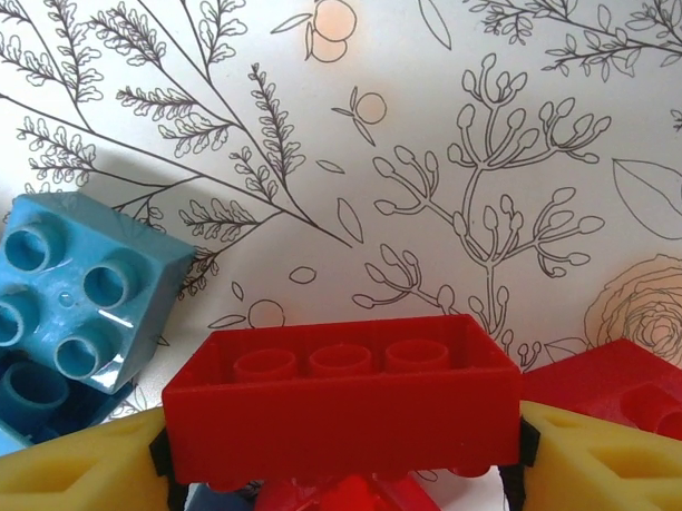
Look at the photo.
**How far into the scene is the surface at (22, 202), counting from the camera?**
8 cm

**How far does the surface at (411, 27) lie from the point of view of this shot?**
10 cm

**Roughly how far is the surface at (411, 27) from the surface at (140, 50) in the actual scene?**
6 cm

**Is it more than 20 cm from the camera to the surface at (140, 50)? Yes or no?**
no

**How far back from the lens is the surface at (143, 255)?**
9 cm

